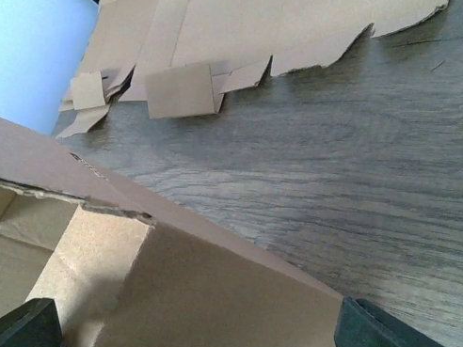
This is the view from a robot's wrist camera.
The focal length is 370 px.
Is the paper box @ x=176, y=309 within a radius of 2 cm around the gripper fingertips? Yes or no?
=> Yes
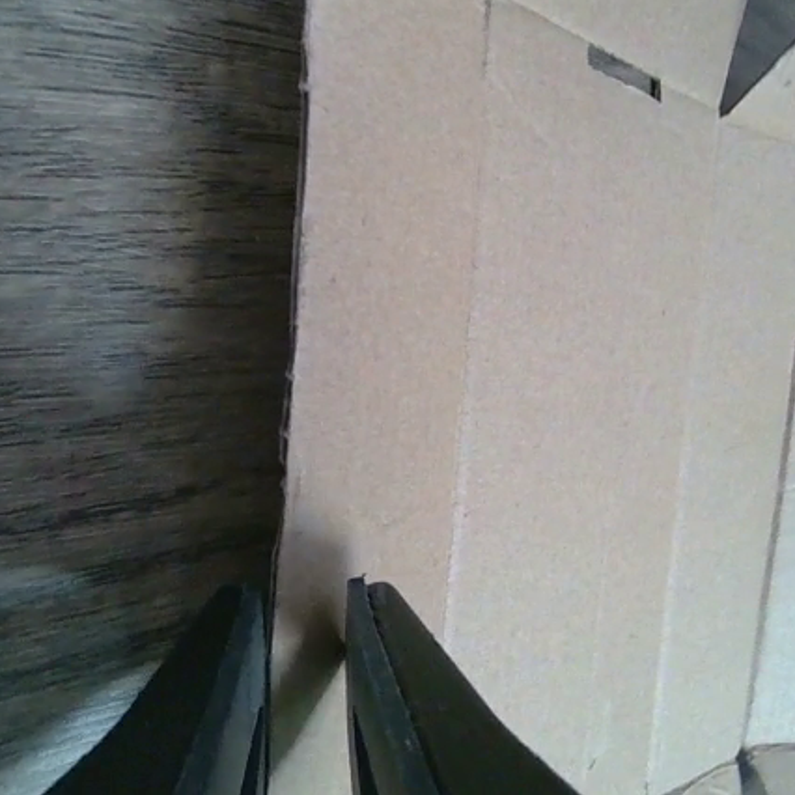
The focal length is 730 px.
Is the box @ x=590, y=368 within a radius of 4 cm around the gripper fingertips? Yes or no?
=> No
